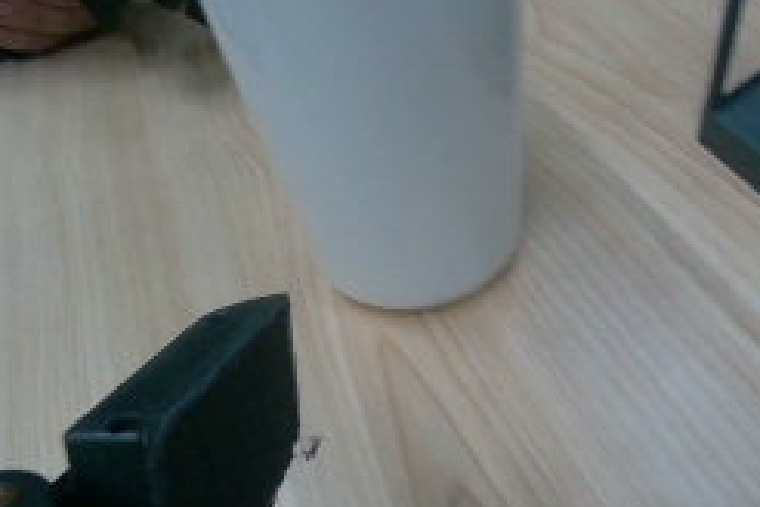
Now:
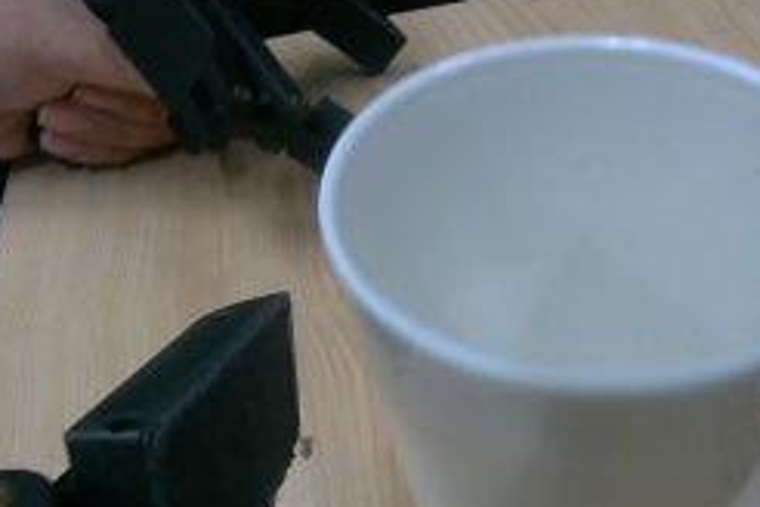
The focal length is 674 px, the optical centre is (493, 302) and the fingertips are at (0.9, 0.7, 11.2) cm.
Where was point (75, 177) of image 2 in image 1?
[3, 66]
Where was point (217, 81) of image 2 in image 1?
out of view
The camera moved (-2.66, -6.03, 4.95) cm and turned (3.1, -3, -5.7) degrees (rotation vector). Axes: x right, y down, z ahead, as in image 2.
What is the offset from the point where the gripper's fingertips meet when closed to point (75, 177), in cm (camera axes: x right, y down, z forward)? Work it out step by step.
Same point in image 1: (3, 66)
Lens distortion: small
Corrected for the turn = (3, 66) rotated by (-3.1, 3, 5.7) degrees = (86, 70)
Parallax in y = 70 - 177 = -107 px
Pixels from centre = 70 - 302 = -232 px
Depth = (focal length × move down - pixels from centre × move ahead) / parallax = (674 × (-6.03) - (-232) × 4.95) / (-107) = (-4064.22 - (-1148.4)) / (-107) = -2915.82 / (-107) = 27.3 cm
Right of the camera = (x - centre x) × depth / focal length = (75 - 493) × 27.3 / 674 = -16.9 cm
Down from the camera = (y - centre y) × depth / focal length = (177 - 302) × 27.3 / 674 = -5.1 cm
From the fingertips = (right, down, depth) - fingertips = (-16.9, -5.1, 27.3) - (0.9, 0.7, 11.2) = (-17.8, -5.8, 16.1) cm
Between the fingers? no
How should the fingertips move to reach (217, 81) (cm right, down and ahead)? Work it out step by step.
Same point in image 1: out of view, so can't triangulate
Depth by eye ≈ 19.2 cm
Right of the camera = (x - centre x) × depth / focal length = (217 - 493) × 19.2 / 674 = -7.9 cm
Down from the camera = (y - centre y) × depth / focal length = (81 - 302) × 19.2 / 674 = -6.3 cm
From the fingertips = (right, down, depth) - fingertips = (-7.9, -6.3, 19.2) - (0.9, 0.7, 11.2) = (-8.8, -7.0, 8.0) cm
Between the fingers? no
